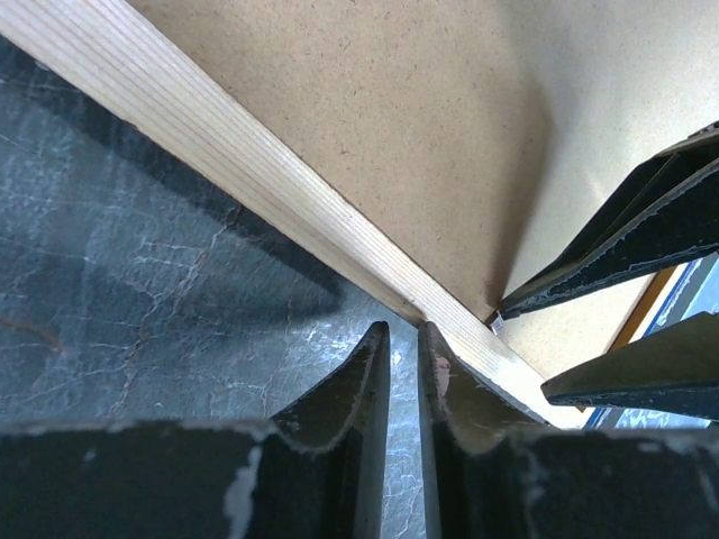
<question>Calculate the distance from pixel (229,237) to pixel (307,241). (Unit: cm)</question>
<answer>They're about 2.2 centimeters apart.</answer>
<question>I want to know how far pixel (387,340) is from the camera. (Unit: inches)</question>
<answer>About 5.0 inches from the camera.</answer>
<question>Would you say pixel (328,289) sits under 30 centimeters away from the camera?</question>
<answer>yes</answer>
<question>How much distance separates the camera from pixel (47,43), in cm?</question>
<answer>Estimated at 7.5 centimeters.</answer>
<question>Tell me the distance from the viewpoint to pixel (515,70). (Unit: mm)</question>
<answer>The depth is 141 millimeters.</answer>
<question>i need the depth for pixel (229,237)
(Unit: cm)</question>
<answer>Its depth is about 12.1 centimeters.</answer>
